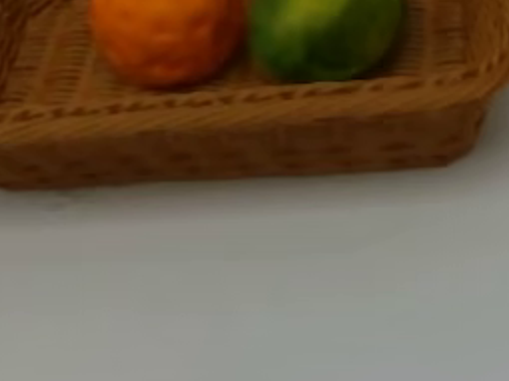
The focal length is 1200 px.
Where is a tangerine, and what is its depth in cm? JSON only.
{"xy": [166, 10], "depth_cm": 54.0}
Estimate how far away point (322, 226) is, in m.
0.528
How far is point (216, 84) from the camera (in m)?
0.576
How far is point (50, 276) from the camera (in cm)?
52.5
